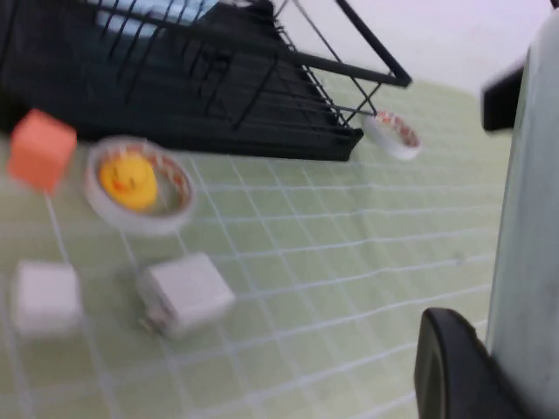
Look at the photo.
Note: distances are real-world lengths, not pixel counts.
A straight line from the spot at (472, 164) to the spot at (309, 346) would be 57.9 cm long.
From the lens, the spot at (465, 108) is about 110.3 cm away.
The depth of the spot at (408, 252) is 64.3 cm.
